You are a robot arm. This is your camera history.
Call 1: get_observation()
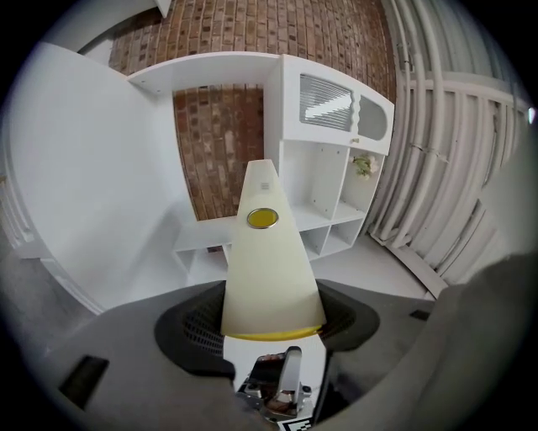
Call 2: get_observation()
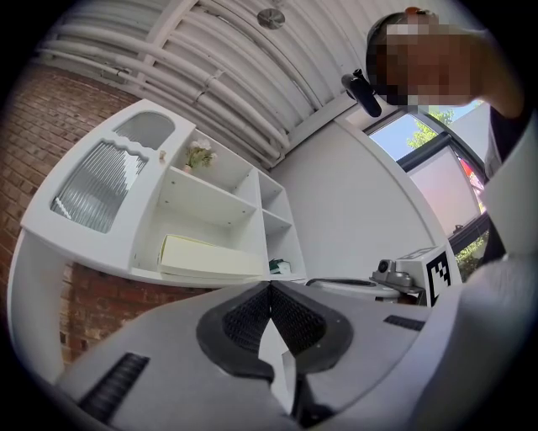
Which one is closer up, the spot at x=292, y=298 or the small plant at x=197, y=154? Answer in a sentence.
Weighing the spot at x=292, y=298 against the small plant at x=197, y=154 for camera distance, the nearer is the spot at x=292, y=298.
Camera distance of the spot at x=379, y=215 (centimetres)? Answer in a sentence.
In camera coordinates, the spot at x=379, y=215 has a depth of 71.2 centimeters.
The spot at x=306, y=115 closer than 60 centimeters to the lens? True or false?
false
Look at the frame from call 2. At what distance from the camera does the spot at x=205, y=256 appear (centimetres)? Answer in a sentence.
From where the picture was taken, the spot at x=205, y=256 is about 23.9 centimeters away.
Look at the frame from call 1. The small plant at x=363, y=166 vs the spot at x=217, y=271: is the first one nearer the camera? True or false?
true
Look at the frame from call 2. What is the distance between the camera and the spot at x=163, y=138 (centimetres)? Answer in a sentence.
The distance from the camera to the spot at x=163, y=138 is 34.4 centimeters.
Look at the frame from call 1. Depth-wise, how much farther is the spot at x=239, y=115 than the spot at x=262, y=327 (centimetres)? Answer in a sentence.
The distance from the camera to the spot at x=239, y=115 minus the distance to the spot at x=262, y=327 comes out to 49.4 centimeters.
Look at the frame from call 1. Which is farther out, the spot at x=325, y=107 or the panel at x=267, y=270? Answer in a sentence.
Between the panel at x=267, y=270 and the spot at x=325, y=107, the one that lies farther from the camera is the spot at x=325, y=107.
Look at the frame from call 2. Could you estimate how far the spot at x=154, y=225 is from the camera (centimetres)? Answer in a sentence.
Looking through the camera, the spot at x=154, y=225 is about 41.6 centimeters away.
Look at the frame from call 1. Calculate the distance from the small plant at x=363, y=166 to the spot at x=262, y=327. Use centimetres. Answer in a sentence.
The estimated distance from the spot at x=262, y=327 to the small plant at x=363, y=166 is 81.7 centimeters.
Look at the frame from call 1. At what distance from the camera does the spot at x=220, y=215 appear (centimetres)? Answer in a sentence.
The spot at x=220, y=215 is at a depth of 82.9 centimeters.
